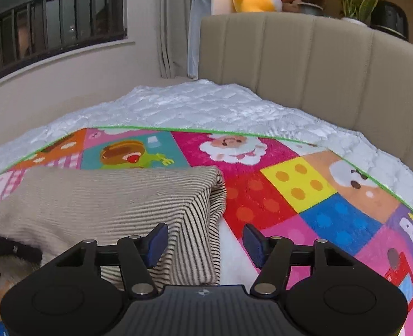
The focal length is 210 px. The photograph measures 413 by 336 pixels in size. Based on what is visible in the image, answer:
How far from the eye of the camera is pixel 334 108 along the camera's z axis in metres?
0.518

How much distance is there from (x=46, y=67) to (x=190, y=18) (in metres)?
1.143

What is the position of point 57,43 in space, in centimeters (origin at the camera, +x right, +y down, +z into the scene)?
(-110.2, -95.6, 104.5)

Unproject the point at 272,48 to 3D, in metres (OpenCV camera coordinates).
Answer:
(0.229, -0.412, 0.607)

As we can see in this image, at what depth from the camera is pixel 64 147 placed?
0.396m

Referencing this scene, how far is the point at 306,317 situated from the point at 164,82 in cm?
172.2

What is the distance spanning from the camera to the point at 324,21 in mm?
436

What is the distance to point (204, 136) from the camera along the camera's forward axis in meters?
0.424

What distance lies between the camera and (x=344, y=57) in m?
0.433

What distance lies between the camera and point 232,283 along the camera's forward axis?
18.0 cm

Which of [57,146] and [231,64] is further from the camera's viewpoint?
[231,64]

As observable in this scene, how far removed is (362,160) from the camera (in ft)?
1.234

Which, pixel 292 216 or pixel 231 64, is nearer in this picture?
pixel 292 216

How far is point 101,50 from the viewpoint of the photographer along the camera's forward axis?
1239 millimetres

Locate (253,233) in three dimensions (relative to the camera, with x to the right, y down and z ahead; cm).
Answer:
(2.6, 3.6, 11.0)

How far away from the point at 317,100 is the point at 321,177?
14.31 inches

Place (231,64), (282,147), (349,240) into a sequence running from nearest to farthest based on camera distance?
(349,240), (282,147), (231,64)

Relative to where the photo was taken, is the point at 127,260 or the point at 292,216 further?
the point at 292,216

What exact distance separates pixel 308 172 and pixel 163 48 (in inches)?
62.83

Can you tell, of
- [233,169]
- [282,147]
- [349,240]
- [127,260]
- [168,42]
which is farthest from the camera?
[168,42]

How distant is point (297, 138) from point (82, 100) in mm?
1516

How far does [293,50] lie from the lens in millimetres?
553

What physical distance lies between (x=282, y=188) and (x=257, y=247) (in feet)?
0.696
